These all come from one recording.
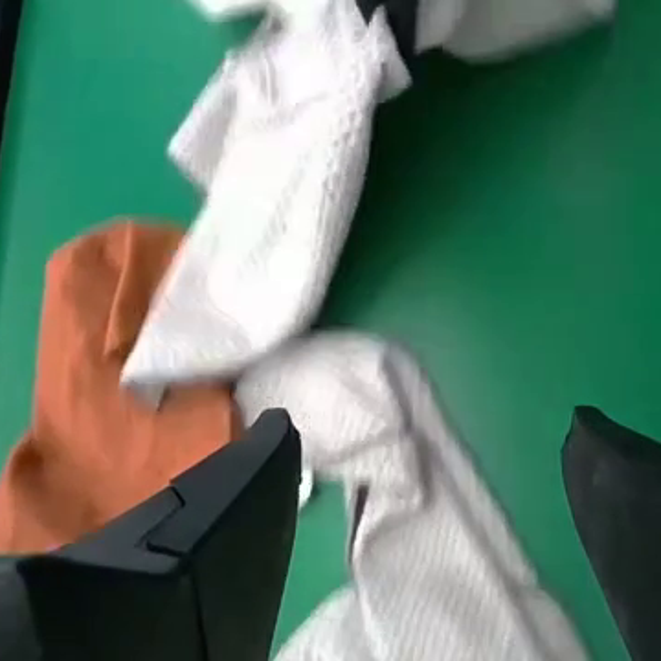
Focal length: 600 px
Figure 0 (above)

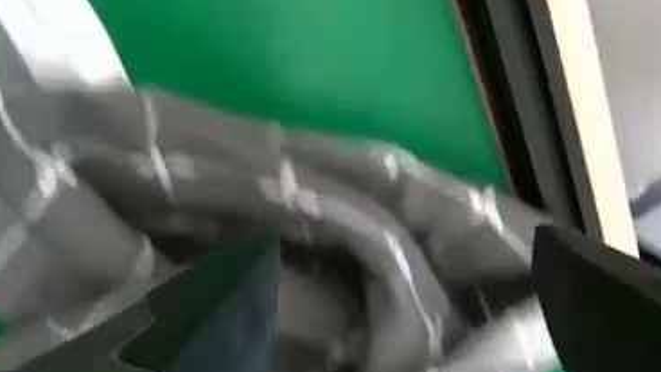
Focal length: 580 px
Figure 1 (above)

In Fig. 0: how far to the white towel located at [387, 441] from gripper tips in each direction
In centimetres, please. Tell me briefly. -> Estimate: 0.4 centimeters left, 10.8 centimeters down and 18.6 centimeters forward.
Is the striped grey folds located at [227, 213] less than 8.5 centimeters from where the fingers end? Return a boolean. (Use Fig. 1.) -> True
